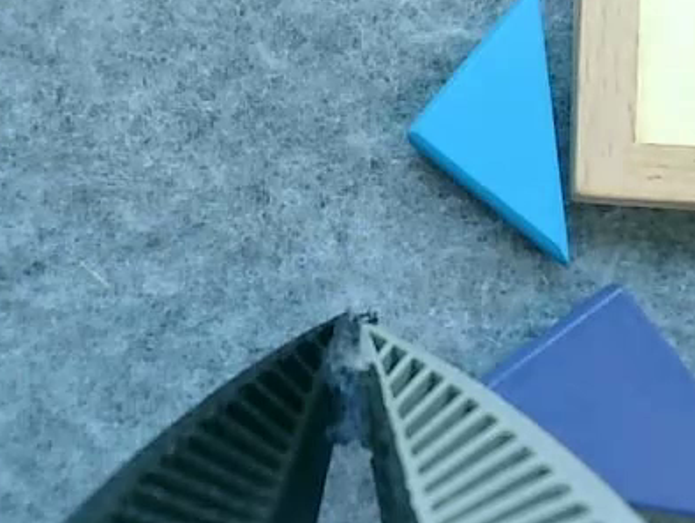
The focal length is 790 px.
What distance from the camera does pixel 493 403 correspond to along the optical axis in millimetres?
101

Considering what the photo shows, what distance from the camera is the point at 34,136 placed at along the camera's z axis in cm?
14.4

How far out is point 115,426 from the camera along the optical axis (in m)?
0.14

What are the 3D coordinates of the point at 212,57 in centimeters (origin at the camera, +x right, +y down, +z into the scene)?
(-2.4, -3.6, 14.1)

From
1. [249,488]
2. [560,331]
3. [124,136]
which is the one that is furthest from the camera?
[124,136]

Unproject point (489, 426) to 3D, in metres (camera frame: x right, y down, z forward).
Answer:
(0.018, 0.020, 0.099)

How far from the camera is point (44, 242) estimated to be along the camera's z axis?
0.14m

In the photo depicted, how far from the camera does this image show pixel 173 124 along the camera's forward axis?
141 millimetres

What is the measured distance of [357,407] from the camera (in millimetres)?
117

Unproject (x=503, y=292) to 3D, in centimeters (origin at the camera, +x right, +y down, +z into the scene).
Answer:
(2.6, 0.5, 13.2)

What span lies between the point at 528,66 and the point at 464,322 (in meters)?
0.04

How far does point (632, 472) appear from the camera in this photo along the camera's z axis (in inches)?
4.61

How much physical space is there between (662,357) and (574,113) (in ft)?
0.13

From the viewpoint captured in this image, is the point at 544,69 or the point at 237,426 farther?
the point at 544,69

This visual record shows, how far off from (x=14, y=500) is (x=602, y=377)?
99 millimetres

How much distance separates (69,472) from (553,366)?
82mm

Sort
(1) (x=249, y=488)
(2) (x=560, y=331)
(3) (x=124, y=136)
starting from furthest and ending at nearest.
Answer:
(3) (x=124, y=136), (2) (x=560, y=331), (1) (x=249, y=488)

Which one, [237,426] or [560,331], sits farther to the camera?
[560,331]

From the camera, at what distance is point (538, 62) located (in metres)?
0.12

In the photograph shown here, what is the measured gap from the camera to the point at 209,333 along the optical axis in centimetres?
13.9

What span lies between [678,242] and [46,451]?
111 mm

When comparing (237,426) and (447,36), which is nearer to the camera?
(237,426)

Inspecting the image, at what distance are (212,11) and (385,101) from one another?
0.04m
